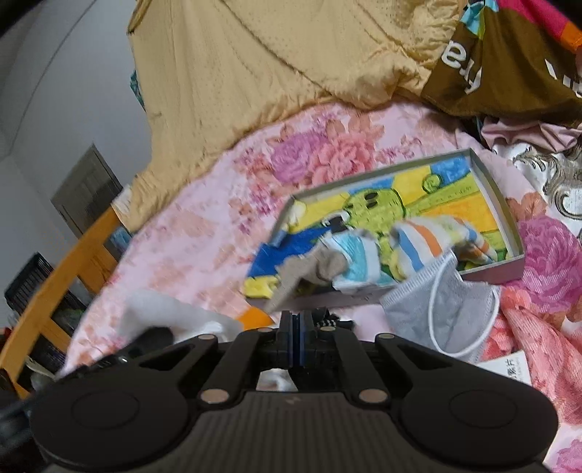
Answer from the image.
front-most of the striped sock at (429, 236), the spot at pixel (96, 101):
striped sock at (429, 236)
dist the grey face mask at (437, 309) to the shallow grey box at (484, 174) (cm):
25.9
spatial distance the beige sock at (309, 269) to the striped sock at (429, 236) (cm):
11.7
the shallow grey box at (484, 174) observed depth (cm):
30.7
